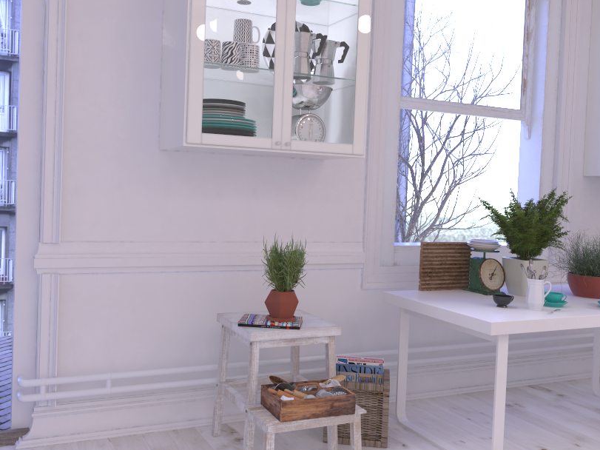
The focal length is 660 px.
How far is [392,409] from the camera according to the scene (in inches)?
130

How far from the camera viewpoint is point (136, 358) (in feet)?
9.51

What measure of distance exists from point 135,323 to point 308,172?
1.08 meters

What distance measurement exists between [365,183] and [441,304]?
32.4 inches

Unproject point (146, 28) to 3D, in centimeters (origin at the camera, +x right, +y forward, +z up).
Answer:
(-67, 282, 85)

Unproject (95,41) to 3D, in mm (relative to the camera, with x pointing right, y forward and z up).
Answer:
(-860, 2734, 769)

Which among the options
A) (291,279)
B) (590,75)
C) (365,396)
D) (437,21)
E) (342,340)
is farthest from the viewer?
(590,75)

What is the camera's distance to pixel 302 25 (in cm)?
271

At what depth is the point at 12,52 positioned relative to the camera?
5621mm

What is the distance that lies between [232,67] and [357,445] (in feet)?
5.07

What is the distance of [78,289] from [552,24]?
306cm

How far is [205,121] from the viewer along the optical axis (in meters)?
2.55

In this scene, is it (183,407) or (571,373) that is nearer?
(183,407)

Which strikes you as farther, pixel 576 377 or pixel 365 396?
pixel 576 377

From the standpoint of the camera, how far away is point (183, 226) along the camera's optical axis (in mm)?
2951

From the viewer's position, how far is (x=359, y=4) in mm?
2820

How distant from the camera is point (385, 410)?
2.80 meters

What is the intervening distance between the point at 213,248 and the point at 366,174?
89 cm

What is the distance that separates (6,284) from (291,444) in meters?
3.88

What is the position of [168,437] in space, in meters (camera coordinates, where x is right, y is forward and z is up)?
(-0.56, 2.83, -0.91)

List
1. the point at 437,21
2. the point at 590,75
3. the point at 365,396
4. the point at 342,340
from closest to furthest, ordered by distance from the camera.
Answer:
the point at 365,396
the point at 342,340
the point at 437,21
the point at 590,75

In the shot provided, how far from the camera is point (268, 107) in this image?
267cm

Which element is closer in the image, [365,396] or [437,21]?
[365,396]
